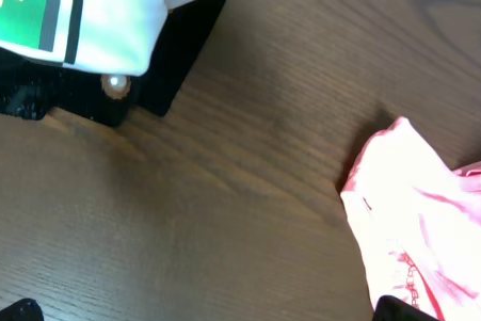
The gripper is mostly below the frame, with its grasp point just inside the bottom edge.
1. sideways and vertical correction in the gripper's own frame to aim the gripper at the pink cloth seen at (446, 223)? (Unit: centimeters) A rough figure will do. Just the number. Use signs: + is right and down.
23, 9
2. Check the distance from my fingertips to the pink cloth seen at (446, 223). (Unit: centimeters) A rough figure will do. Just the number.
32
